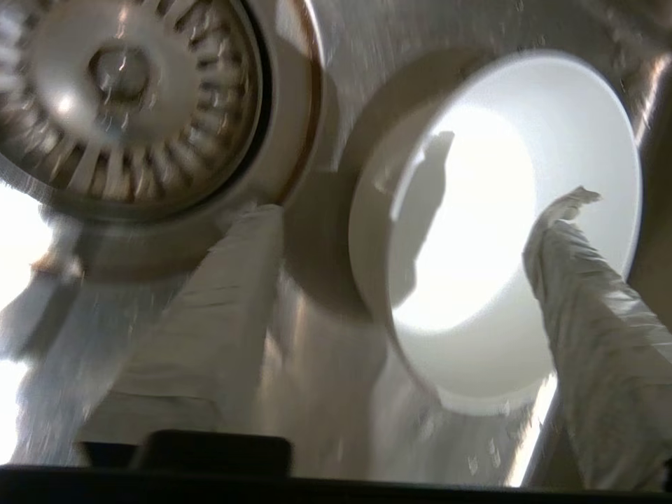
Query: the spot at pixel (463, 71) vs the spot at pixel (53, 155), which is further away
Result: the spot at pixel (463, 71)
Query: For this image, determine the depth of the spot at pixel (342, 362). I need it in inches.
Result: 7.4 inches
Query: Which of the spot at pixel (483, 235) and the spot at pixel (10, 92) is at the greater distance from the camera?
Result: the spot at pixel (483, 235)
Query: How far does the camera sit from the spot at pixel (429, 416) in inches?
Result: 8.4 inches
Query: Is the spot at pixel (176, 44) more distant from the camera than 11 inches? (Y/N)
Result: N
